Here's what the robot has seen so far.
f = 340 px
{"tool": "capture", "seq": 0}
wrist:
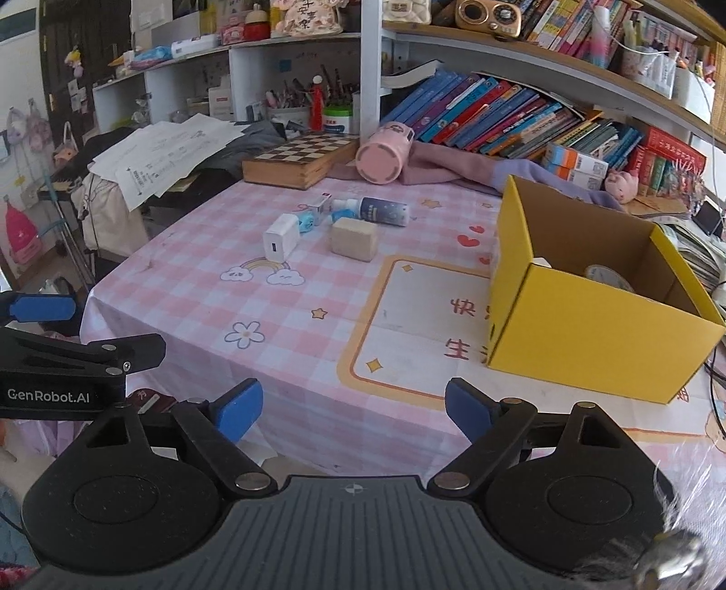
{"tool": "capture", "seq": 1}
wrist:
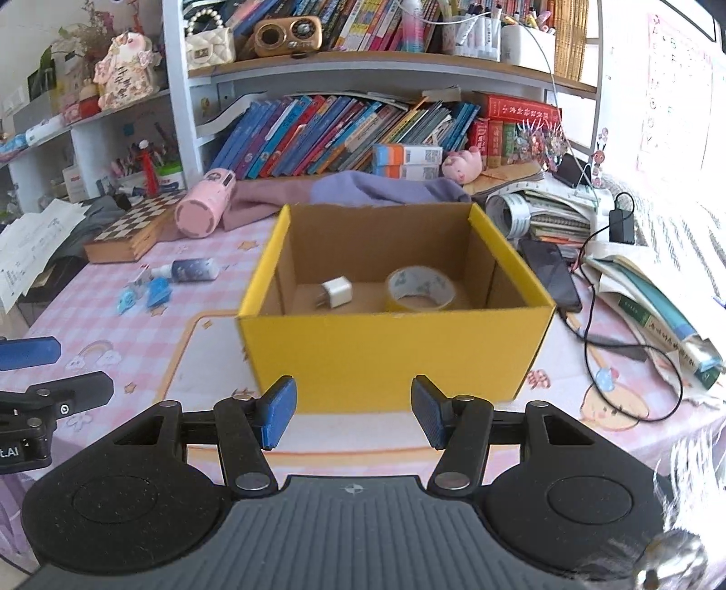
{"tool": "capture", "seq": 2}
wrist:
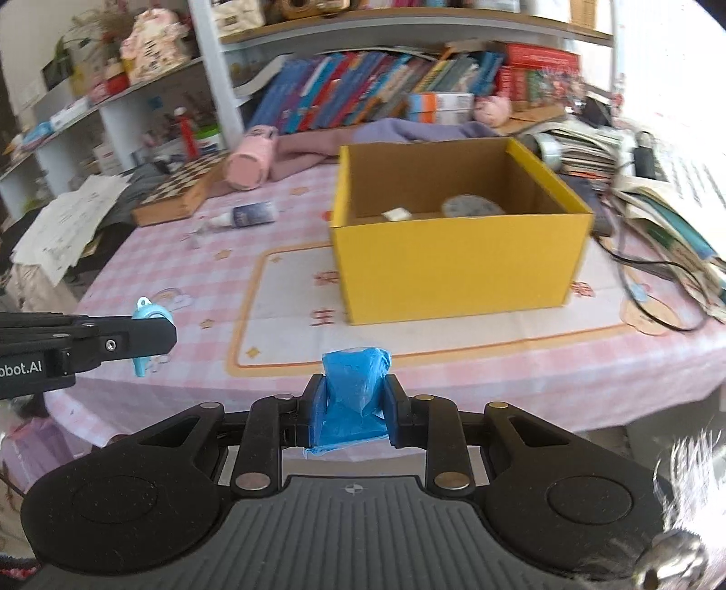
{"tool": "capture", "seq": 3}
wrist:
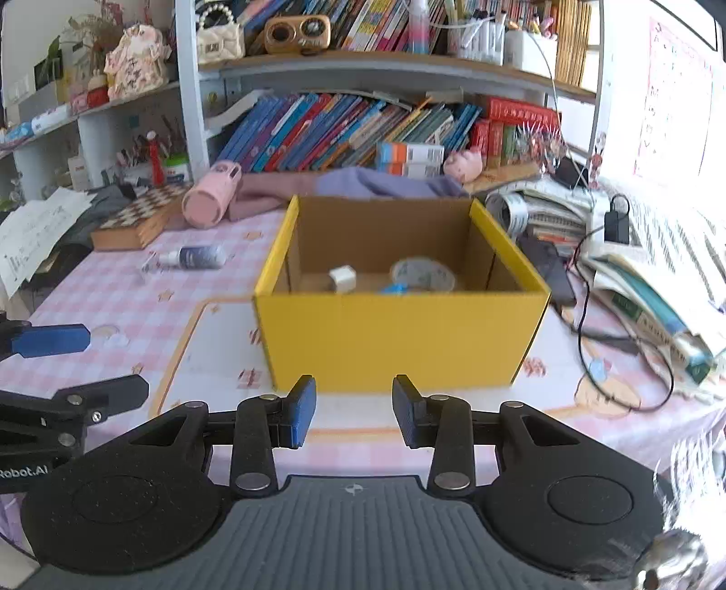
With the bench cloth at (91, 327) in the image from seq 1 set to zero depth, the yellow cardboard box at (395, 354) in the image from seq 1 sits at -0.151 m.
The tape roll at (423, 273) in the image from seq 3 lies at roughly 0.442 m from the camera.
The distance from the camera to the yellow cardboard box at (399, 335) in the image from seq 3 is 0.270 m.
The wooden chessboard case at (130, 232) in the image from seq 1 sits 0.547 m from the camera.
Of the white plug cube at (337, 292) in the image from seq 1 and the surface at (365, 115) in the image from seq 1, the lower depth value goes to the white plug cube at (337, 292) in the image from seq 1.
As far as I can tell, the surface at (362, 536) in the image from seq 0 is 0.042 m from the camera.
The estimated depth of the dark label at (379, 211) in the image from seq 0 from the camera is 0.482 m.
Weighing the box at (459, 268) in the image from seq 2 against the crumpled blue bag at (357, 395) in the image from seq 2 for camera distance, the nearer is the crumpled blue bag.
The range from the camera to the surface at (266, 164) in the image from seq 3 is 0.765 m.
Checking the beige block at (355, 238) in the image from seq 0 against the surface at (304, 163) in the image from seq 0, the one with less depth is the beige block at (355, 238) in the image from seq 0.
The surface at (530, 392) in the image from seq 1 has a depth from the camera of 0.309 m.
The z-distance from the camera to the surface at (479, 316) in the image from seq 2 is 0.335 m.
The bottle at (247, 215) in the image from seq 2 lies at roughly 0.514 m from the camera.
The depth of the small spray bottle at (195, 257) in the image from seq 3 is 0.483 m.
